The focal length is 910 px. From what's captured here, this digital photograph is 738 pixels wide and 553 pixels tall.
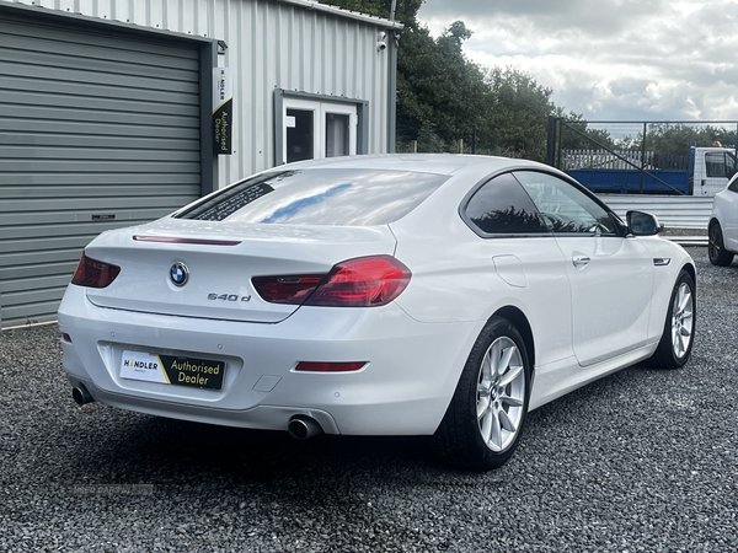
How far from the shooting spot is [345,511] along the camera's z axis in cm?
374

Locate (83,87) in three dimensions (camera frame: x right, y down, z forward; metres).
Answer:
(-2.81, -1.85, 8.90)

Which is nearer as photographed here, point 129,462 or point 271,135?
point 129,462

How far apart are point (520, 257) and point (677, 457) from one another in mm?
1274

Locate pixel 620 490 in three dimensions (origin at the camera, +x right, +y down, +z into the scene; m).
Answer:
(1.12, 0.96, 4.04)

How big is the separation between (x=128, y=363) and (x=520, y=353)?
1841mm

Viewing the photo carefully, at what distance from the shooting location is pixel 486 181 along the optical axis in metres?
4.61

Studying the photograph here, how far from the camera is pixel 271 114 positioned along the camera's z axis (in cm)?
1094

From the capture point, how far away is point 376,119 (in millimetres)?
12773

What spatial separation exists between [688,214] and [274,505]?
18.7 m

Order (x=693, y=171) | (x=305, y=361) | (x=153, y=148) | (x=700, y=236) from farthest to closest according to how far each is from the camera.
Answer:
(x=693, y=171) > (x=700, y=236) > (x=153, y=148) > (x=305, y=361)

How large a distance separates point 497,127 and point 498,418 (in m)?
67.0

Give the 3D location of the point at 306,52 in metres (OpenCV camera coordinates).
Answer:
(-0.77, -2.80, 11.30)

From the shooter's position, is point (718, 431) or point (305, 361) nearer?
point (305, 361)

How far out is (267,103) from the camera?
1086 centimetres

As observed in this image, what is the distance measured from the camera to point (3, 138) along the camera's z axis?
27.0ft

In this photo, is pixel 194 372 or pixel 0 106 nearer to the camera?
pixel 194 372

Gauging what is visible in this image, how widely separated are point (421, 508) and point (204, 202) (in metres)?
2.09

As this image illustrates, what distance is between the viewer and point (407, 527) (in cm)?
359

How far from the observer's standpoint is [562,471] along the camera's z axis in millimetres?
4309

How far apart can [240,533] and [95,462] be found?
1196mm

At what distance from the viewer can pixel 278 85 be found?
432 inches

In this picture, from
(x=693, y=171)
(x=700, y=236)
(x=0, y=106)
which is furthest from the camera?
(x=693, y=171)
